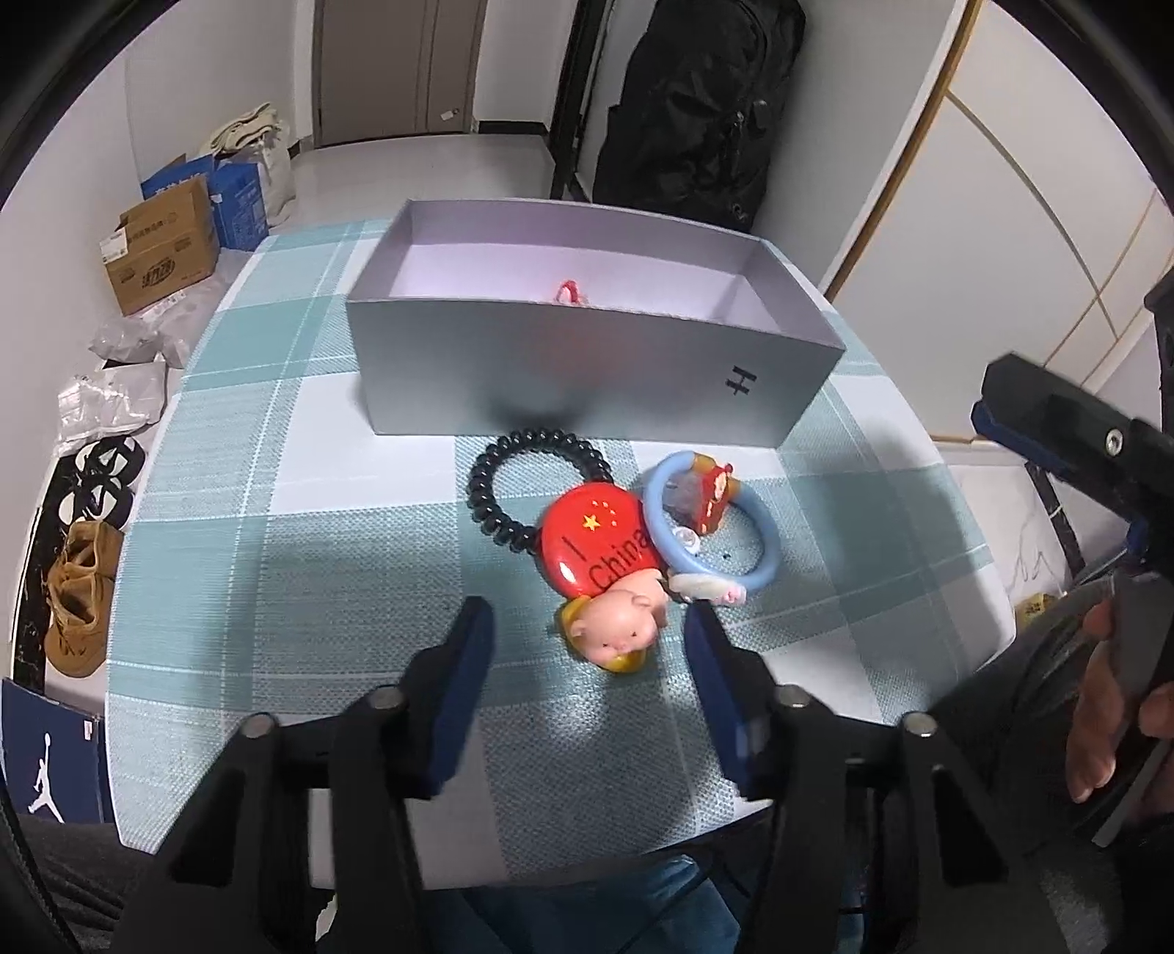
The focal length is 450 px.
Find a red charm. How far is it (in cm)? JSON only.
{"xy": [593, 541], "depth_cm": 14.4}
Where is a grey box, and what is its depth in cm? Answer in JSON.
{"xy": [703, 339], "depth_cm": 14.2}
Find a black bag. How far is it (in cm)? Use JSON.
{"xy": [695, 120], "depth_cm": 34.8}
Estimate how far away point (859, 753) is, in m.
0.061
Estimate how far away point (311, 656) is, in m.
0.115
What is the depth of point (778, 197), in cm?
42.5
